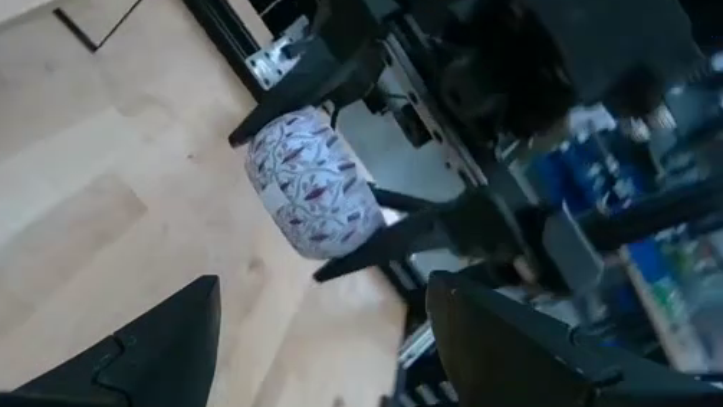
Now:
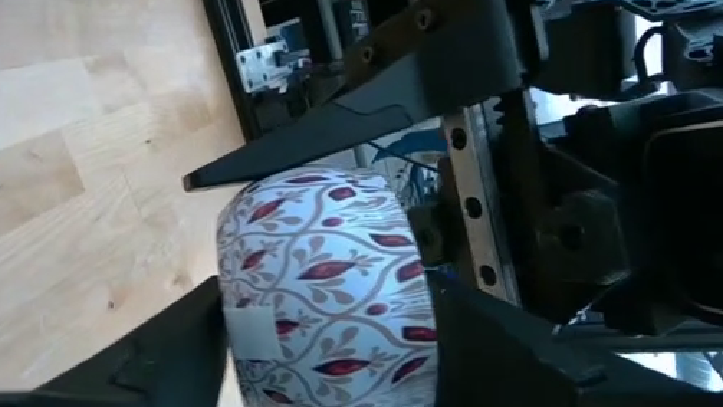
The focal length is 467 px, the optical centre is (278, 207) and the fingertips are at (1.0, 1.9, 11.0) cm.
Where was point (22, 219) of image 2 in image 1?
[107, 241]
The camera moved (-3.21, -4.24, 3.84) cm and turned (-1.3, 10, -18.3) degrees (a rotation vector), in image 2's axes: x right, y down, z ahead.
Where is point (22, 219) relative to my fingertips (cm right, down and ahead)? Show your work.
Match in image 1: (107, 241)
Lens distortion: small
With the camera's turn undone = (107, 241) rotated by (1.3, -10, 18.3) degrees = (8, 159)
Parallax in y = 159 - 219 = -60 px
Pixels from centre = 159 - 207 = -48 px
Depth = (focal length · move down - pixels from centre · move ahead) / parallax = (467 · (-4.24) - (-48) · 3.84) / (-60) = (-1980.08 - (-184.32)) / (-60) = -1795.76 / (-60) = 29.9 cm
Right of the camera ≈ -16.5 cm
Down from the camera ≈ 0.8 cm
From the fingertips = (right, down, depth) - fingertips = (-16.5, 0.8, 29.9) - (1.0, 1.9, 11.0) = (-17.5, -1.1, 18.9) cm
Would the fingertips close on that exact spot? no
